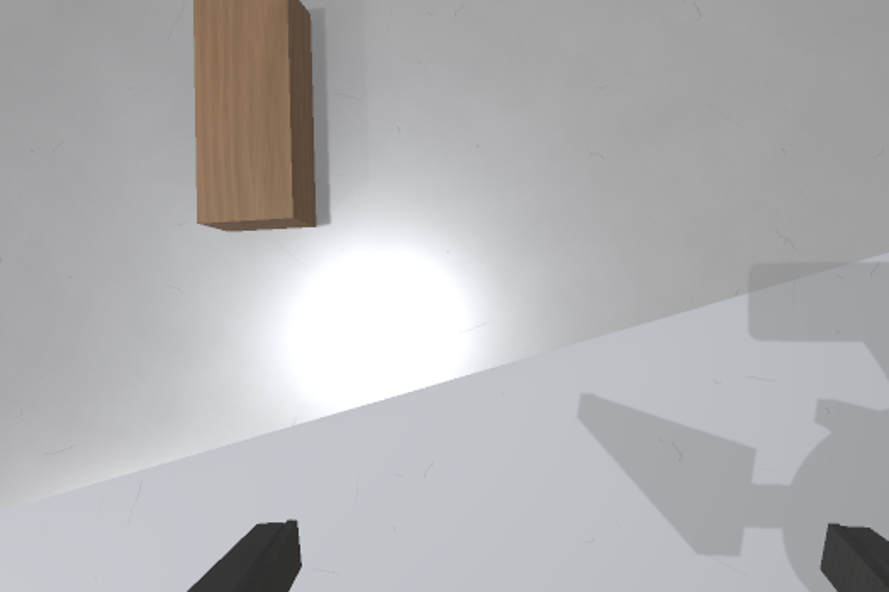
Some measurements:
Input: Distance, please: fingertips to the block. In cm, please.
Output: Around 21.2 centimetres
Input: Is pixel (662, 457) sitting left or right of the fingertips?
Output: Right
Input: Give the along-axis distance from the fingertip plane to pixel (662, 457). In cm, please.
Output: Around 12.4 centimetres
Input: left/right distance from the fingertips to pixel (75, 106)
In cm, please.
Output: Left: 21.4 centimetres
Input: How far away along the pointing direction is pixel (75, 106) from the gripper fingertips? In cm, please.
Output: Around 19.1 centimetres
